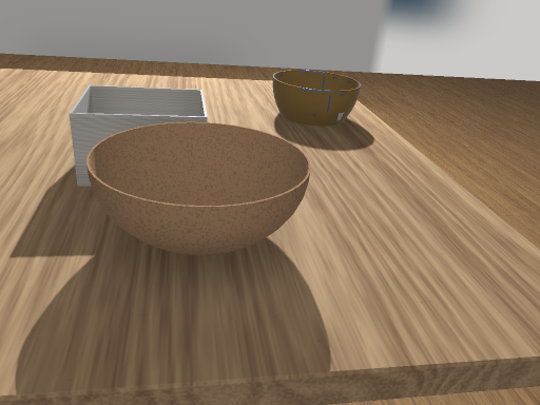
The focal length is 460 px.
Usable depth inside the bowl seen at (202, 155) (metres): 0.071 m
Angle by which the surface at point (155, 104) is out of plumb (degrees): 0°
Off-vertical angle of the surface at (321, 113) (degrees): 20°
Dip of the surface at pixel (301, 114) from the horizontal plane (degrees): 66°
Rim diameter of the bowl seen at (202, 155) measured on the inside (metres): 0.180 m
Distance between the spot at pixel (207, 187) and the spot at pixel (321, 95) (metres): 0.309 m
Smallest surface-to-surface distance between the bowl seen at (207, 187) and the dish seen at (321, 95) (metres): 0.265 m
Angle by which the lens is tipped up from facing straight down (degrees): 63°
